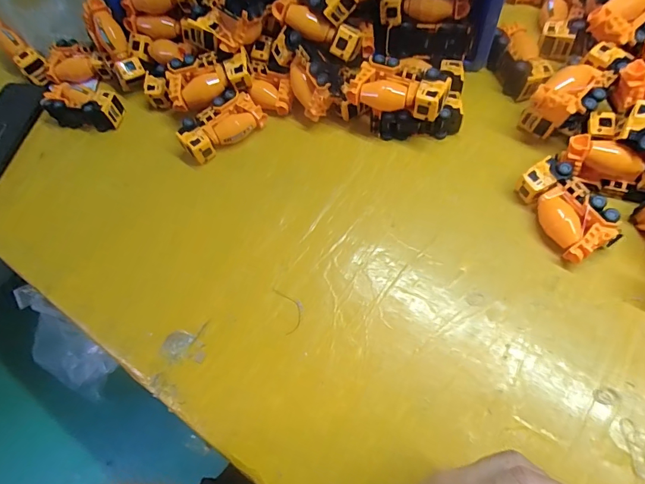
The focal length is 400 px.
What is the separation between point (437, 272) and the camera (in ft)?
1.36

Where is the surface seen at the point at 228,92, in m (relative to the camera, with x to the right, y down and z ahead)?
(-0.118, -0.187, 0.504)

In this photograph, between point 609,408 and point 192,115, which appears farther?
point 192,115

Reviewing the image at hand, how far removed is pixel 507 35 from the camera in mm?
503

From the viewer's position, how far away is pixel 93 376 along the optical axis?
82.4cm

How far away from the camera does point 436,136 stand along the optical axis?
19.17 inches

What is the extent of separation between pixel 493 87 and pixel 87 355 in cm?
89.7

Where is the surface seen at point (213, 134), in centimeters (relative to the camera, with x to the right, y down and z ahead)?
(-13.6, -13.3, 50.0)

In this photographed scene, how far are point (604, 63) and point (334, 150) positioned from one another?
0.30 m

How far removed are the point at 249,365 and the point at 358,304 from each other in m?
0.12

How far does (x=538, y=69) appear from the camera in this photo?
0.47 metres

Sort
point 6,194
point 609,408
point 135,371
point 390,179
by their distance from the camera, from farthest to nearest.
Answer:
point 6,194 → point 390,179 → point 135,371 → point 609,408

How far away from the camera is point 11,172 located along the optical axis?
1.777 ft

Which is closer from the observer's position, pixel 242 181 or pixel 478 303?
pixel 478 303

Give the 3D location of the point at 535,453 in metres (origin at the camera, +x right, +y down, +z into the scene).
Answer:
(0.179, 0.178, 0.339)

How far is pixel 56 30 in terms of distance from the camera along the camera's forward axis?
0.61 m

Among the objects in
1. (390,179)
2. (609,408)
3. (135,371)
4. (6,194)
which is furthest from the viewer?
(6,194)

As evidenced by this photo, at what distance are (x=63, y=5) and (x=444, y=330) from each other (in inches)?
26.41

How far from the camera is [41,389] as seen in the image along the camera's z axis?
136.2 centimetres

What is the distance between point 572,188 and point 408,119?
187 mm

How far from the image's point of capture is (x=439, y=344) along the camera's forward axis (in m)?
0.38

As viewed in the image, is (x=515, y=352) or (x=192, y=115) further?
(x=192, y=115)

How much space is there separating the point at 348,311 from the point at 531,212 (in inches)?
8.81
